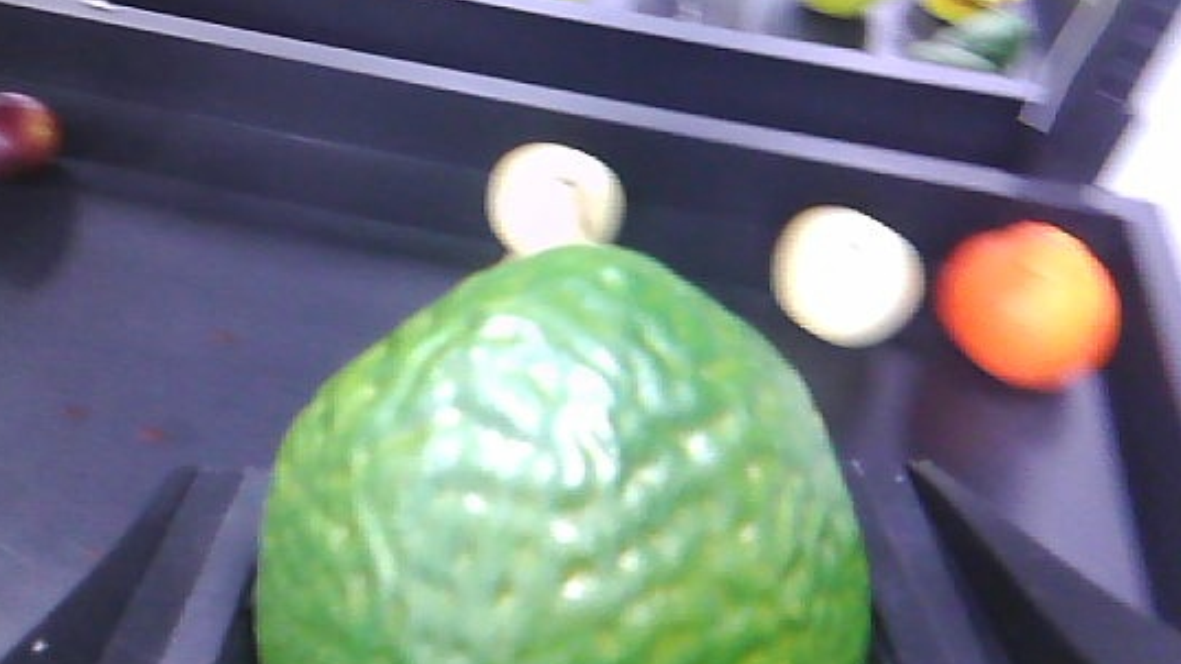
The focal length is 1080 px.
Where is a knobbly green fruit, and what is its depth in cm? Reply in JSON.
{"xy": [561, 570], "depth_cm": 8.8}
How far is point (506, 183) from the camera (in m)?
0.727
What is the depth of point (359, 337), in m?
0.697
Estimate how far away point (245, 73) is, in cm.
81.3
